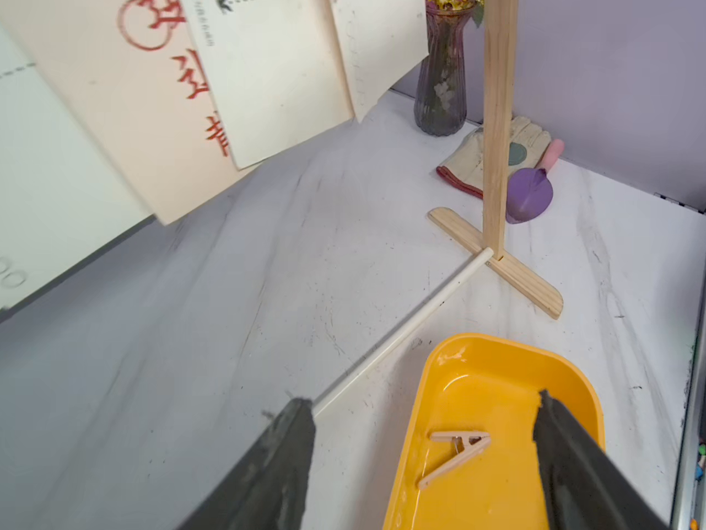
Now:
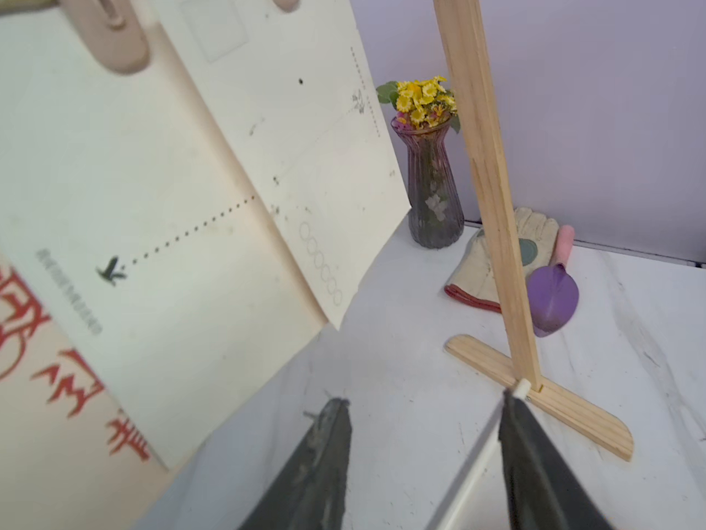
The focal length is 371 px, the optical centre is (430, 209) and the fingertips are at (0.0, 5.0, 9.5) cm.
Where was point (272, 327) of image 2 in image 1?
[315, 99]
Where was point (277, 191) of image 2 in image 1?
out of view
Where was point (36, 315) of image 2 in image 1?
[178, 14]
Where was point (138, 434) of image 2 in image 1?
[224, 134]
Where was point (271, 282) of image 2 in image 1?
[319, 64]
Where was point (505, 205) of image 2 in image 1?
[507, 82]
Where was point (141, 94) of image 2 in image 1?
out of view
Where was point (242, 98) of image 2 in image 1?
out of view
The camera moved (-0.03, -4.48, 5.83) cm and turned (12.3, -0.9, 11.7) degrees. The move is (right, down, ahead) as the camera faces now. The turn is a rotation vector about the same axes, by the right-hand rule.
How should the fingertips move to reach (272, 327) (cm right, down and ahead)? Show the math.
In image 1: (315, 99)
Lens distortion: small, but non-square pixels can throw off triangulation
Estimated depth: about 15.7 cm
Right of the camera: about -6.7 cm
Down from the camera: about 4.7 cm
Offset = (right, down, depth) - fingertips = (-6.7, 4.7, 15.7) - (0.0, 5.0, 9.5) = (-6.7, -0.3, 6.2) cm
Between the fingers? no
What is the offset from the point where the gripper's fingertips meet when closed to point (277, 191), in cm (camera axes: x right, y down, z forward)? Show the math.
In image 1: out of view, so can't triangulate
Estimated depth: about 14.7 cm
Right of the camera = (x - centre x) * depth / focal length = (277 - 430) * 14.7 / 371 = -6.1 cm
Down from the camera = (y - centre y) * depth / focal length = (191 - 209) * 14.7 / 371 = -0.7 cm
Offset = (right, down, depth) - fingertips = (-6.1, -0.7, 14.7) - (0.0, 5.0, 9.5) = (-6.1, -5.7, 5.2) cm
Between the fingers? no
